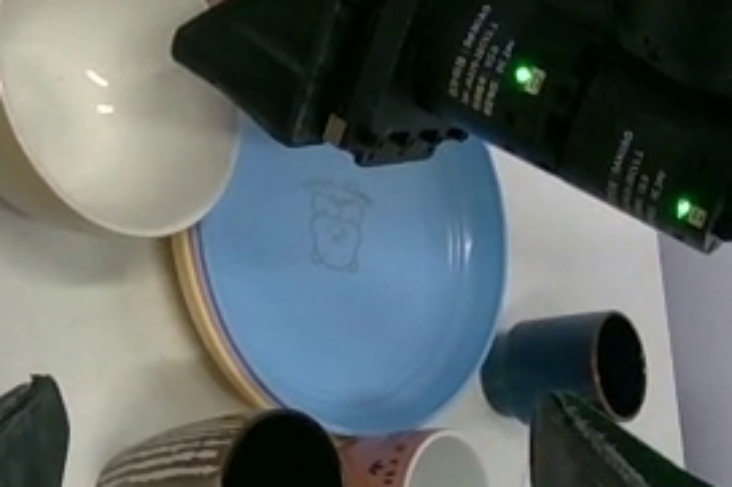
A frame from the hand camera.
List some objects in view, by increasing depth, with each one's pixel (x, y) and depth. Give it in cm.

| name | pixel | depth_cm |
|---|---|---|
| beige plate | [219, 348] | 44.0 |
| blue plate | [359, 300] | 52.1 |
| dark blue cup | [598, 359] | 60.3 |

